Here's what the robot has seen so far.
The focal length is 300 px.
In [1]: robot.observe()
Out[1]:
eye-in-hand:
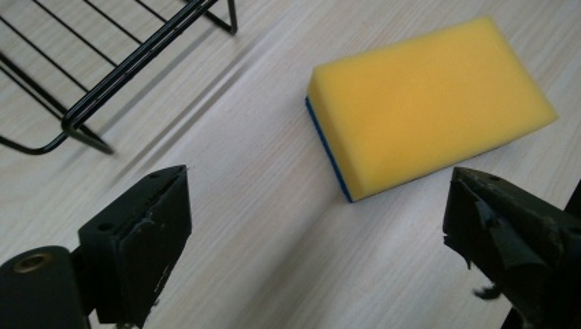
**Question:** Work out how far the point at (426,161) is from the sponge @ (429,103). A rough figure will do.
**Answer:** ~3 centimeters

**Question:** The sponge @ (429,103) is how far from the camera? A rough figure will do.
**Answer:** ~15 centimeters

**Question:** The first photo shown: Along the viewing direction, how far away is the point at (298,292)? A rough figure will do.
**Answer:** ~15 centimeters

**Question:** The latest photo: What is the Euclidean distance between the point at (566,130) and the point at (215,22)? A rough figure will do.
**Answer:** ~23 centimeters

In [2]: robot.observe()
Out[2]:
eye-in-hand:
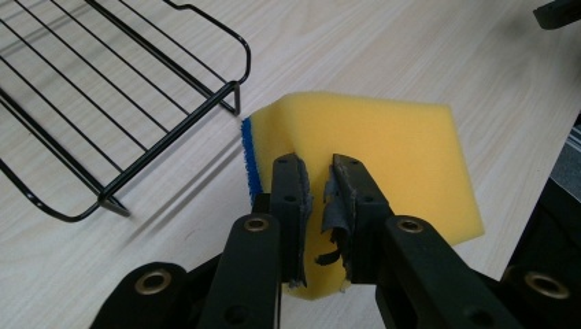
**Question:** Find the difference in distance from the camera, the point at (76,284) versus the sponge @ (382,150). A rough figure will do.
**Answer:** ~6 centimeters

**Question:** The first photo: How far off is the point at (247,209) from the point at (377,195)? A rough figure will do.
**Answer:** ~7 centimeters

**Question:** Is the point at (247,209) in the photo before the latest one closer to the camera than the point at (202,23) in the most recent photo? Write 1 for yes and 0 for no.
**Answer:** 1

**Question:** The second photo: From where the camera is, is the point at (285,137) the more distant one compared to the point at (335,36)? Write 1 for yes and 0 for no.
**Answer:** 0

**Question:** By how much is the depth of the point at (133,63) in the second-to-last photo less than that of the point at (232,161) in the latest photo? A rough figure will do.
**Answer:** 8 centimeters

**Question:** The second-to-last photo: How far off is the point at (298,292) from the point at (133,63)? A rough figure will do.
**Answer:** ~14 centimeters

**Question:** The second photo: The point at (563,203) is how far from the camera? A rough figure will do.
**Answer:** ~25 centimeters

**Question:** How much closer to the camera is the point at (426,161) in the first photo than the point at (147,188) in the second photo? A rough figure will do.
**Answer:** 7 centimeters

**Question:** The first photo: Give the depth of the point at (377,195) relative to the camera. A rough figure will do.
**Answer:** ~17 centimeters

